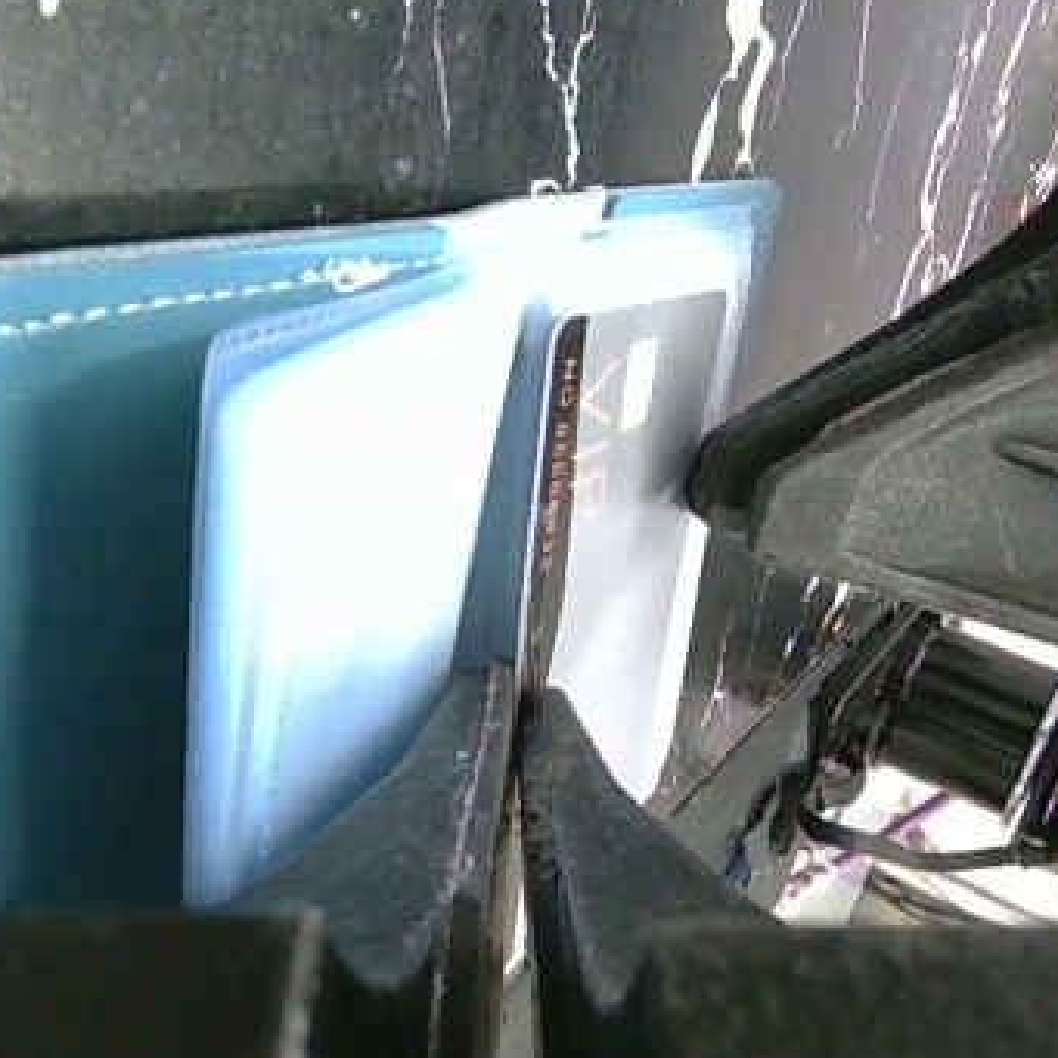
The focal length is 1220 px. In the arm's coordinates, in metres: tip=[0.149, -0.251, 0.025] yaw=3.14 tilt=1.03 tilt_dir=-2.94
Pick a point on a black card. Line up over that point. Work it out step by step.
Black card: at (631, 429)
Spot straight below the gripper: (430, 676)
Gap right in the image ~ 0.031 m
Gap up in the image ~ 0.024 m
Image right, in the arm's axes = (cos(yaw), sin(yaw)) = (cos(3.14), sin(3.14)) = (-1.000, 0.002)
Image up, in the arm's axes = (-sin(yaw), cos(yaw)) = (-0.002, -1.000)
Move = gap right * image right + gap up * image up = 0.031 * (-1.000, 0.002) + 0.024 * (-0.002, -1.000) = (-0.031, -0.024) m
Target = tip + move = (0.149, -0.251) + (-0.031, -0.024) = (0.118, -0.275) m
Length of the move = sqrt((-0.031)**2 + (-0.024)**2) = 0.039 m
Lined up before moving (within 0.02 m)? 0.039 >= 0.02, so no
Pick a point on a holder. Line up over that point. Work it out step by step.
Holder: at (26, 584)
Spot straight below the gripper: (430, 676)
Gap right in the image ~ -0.049 m
Gap up in the image ~ 0.054 m
Image right, in the arm's axes = (cos(yaw), sin(yaw)) = (cos(3.14), sin(3.14)) = (-1.000, 0.002)
Image up, in the arm's axes = (-sin(yaw), cos(yaw)) = (-0.002, -1.000)
Move = gap right * image right + gap up * image up = -0.049 * (-1.000, 0.002) + 0.054 * (-0.002, -1.000) = (0.049, -0.054) m
Target = tip + move = (0.149, -0.251) + (0.049, -0.054) = (0.198, -0.305) m
Length of the move = sqrt(0.049**2 + (-0.054)**2) = 0.073 m
Lined up before moving (within 0.02 m)? 0.073 >= 0.02, so no
